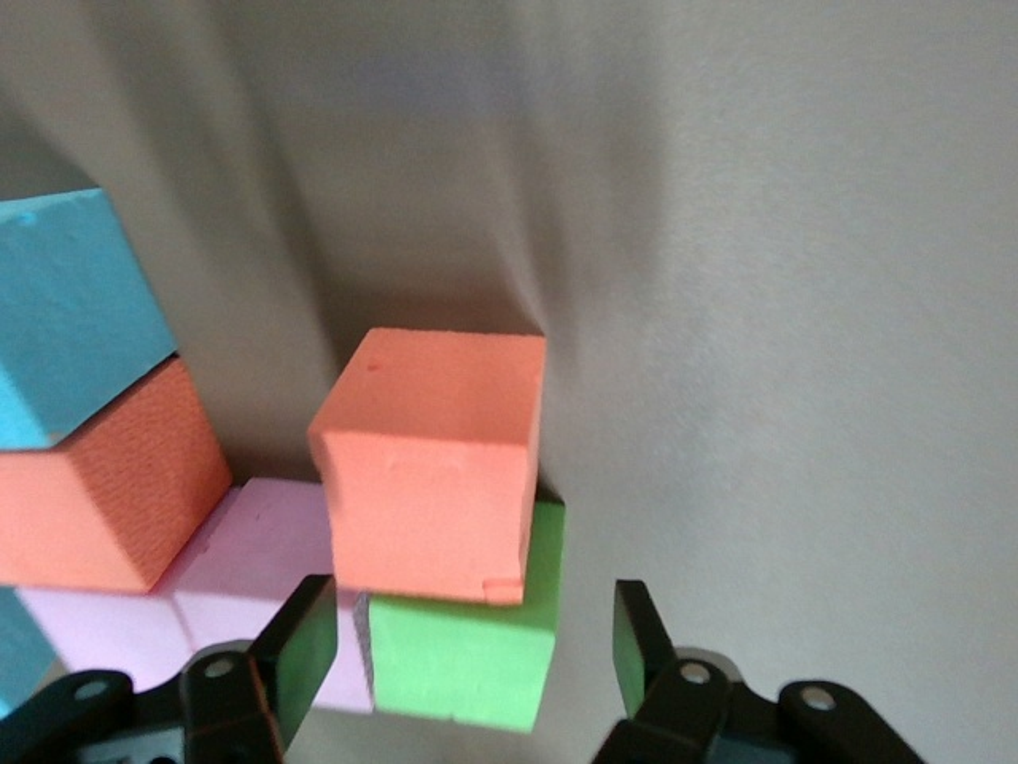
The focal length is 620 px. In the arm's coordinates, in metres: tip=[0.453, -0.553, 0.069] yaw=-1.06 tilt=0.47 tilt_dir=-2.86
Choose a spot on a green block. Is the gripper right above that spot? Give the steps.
Green block: pixel (457, 661)
Where the gripper would land: (484, 571)
Gap right in the image ≈ -0.012 m
Gap up in the image ≈ -0.045 m
Image right, in the arm's axes = (cos(yaw), sin(yaw)) = (cos(-1.06), sin(-1.06)) = (0.489, -0.872)
Image up, in the arm's axes = (-sin(yaw), cos(yaw)) = (0.872, 0.489)
Move = gap right · image right + gap up · image up = -0.012 · (0.489, -0.872) + (-0.045) · (0.872, 0.489) = (-0.045, -0.012) m
New position = tip + move = (0.453, -0.553) + (-0.045, -0.012) = (0.408, -0.565) m
Length of the move = √((-0.045)² + (-0.012)²) = 0.047 m
Lined up (within 0.02 m)? 0.047 ≥ 0.02, so no
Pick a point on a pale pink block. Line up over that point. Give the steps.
Pale pink block: pixel (271, 541)
Where the gripper would land: (484, 571)
Gap right in the image ≈ -0.085 m
Gap up in the image ≈ -0.026 m (measured in the arm's xy plane; from this camera angle, the point appears above the landing spot)
Image right, in the arm's axes = (cos(yaw), sin(yaw)) = (cos(-1.06), sin(-1.06)) = (0.489, -0.872)
Image up, in the arm's axes = (-sin(yaw), cos(yaw)) = (0.872, 0.489)
Move = gap right · image right + gap up · image up = -0.085 · (0.489, -0.872) + (-0.026) · (0.872, 0.489) = (-0.064, 0.061) m
New position = tip + move = (0.453, -0.553) + (-0.064, 0.061) = (0.389, -0.492) m
Length of the move = √((-0.064)² + 0.061²) = 0.088 m
Lined up before the move (within 0.02 m)? 0.088 ≥ 0.02, so no
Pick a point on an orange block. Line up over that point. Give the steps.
Orange block: pixel (101, 508)
Where the gripper would land: (484, 571)
Gap right in the image ≈ -0.122 m
Gap up in the image ≈ 0.009 m
Image right, in the arm's axes = (cos(yaw), sin(yaw)) = (cos(-1.06), sin(-1.06)) = (0.489, -0.872)
Image up, in the arm's axes = (-sin(yaw), cos(yaw)) = (0.872, 0.489)
Move = gap right · image right + gap up · image up = -0.122 · (0.489, -0.872) + 0.009 · (0.872, 0.489) = (-0.052, 0.111) m
New position = tip + move = (0.453, -0.553) + (-0.052, 0.111) = (0.401, -0.442) m
Length of the move = √((-0.052)² + 0.111²) = 0.123 m
Lined up before the move (within 0.02 m)? 0.123 ≥ 0.02, so no
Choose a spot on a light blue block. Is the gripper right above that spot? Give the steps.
Light blue block: pixel (83, 325)
Where the gripper would land: (484, 571)
Gap right in the image ≈ -0.126 m
Gap up in the image ≈ 0.060 m
Image right, in the arm's axes = (cos(yaw), sin(yaw)) = (cos(-1.06), sin(-1.06)) = (0.489, -0.872)
Image up, in the arm's axes = (-sin(yaw), cos(yaw)) = (0.872, 0.489)
Move = gap right · image right + gap up · image up = -0.126 · (0.489, -0.872) + 0.060 · (0.872, 0.489) = (-0.009, 0.139) m
New position = tip + move = (0.453, -0.553) + (-0.009, 0.139) = (0.444, -0.414) m
Length of the move = √((-0.009)² + 0.139²) = 0.139 m
Lined up (within 0.02 m)? 0.139 ≥ 0.02, so no
